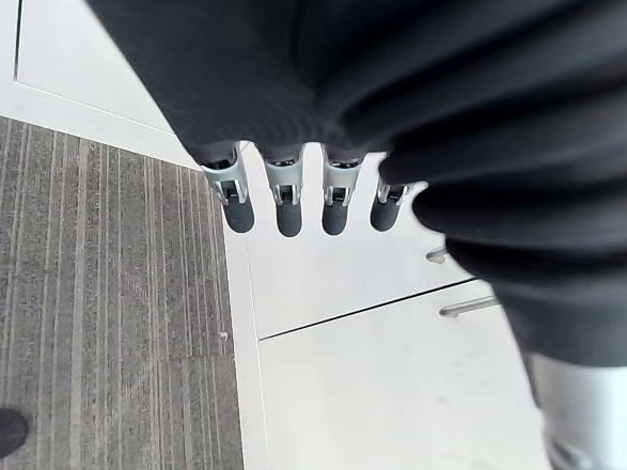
Question: Tell me if the spot at pixel (240, 344) is farther away than the spot at pixel (27, 359). Answer yes or no.
Answer: yes

Question: How much depth separates the spot at pixel (217, 107) from the spot at pixel (486, 332)?
Answer: 9.3 in

Question: How far is the spot at pixel (290, 433) from where the picture was taken?
Answer: 20.9 in

Question: What's the depth of the spot at pixel (229, 130) in this frame?
Answer: 3.4 in

Question: Does the spot at pixel (373, 268) sit beyond the 8 in mark from the camera? Answer yes or no.
Answer: yes

Question: Tell me how far it is between the spot at pixel (373, 268) and the spot at pixel (240, 344).
Answer: 15.0 in

